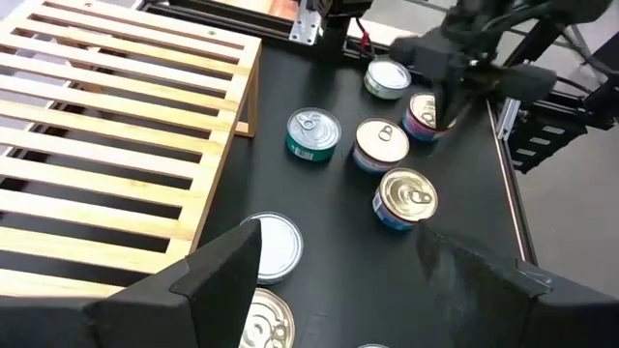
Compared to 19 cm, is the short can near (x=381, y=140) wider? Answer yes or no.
no

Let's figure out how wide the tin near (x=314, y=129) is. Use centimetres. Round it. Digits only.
8

